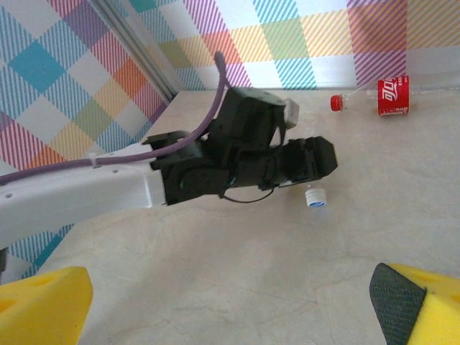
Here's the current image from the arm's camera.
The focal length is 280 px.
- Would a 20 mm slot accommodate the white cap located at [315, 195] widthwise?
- no
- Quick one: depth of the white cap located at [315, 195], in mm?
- Maybe 446 mm.
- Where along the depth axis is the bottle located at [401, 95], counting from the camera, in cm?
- I'd estimate 45.7 cm.
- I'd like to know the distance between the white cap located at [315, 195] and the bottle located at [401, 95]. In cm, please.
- Roughly 21.9 cm in a straight line.
